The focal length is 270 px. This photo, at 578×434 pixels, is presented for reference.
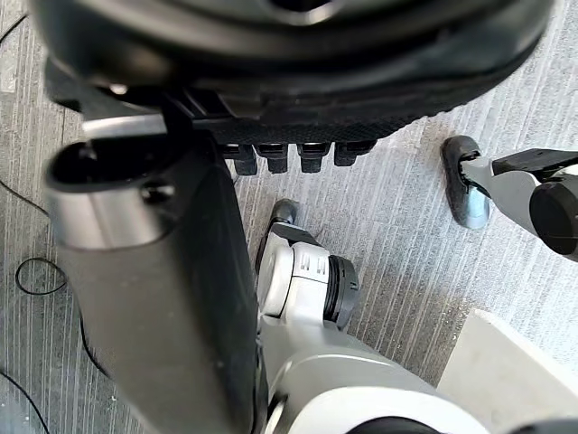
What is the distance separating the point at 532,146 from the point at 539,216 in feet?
1.226

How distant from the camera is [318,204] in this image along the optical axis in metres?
0.620

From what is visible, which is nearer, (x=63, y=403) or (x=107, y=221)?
(x=107, y=221)

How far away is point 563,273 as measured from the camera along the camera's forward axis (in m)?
0.605

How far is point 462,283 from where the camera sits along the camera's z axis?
619 millimetres

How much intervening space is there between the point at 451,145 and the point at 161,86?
635 mm

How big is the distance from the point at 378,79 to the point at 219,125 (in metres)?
0.042

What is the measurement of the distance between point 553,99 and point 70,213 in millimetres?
831

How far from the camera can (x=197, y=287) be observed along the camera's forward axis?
0.171ft

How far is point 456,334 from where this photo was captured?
640 millimetres

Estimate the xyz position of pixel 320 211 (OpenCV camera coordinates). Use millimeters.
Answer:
(60, -22, 622)

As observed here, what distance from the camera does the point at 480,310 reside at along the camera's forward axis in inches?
24.56

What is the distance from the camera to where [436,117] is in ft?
1.921

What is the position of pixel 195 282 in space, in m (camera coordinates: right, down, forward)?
(-0.019, 0.012, 0.052)

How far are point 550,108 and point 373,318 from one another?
1.961 ft

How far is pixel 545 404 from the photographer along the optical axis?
0.391 meters

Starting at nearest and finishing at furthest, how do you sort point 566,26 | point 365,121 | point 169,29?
point 169,29 → point 365,121 → point 566,26

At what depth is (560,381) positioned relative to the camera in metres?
0.385

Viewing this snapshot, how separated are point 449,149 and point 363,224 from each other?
0.763 feet

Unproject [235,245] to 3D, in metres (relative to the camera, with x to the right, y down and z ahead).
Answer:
(-0.014, 0.006, 0.064)

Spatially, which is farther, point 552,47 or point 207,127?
point 552,47

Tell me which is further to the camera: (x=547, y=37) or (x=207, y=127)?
(x=547, y=37)

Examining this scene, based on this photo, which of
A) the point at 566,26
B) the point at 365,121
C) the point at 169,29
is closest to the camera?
the point at 169,29
